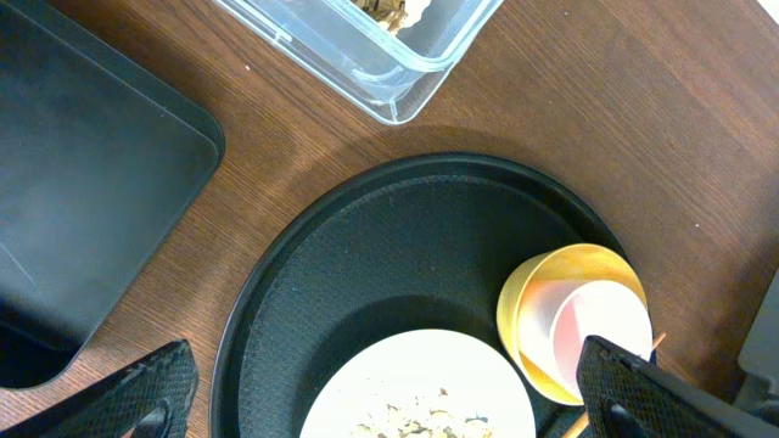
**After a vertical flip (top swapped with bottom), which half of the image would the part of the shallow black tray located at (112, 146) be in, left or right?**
left

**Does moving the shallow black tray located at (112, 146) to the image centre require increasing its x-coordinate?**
yes

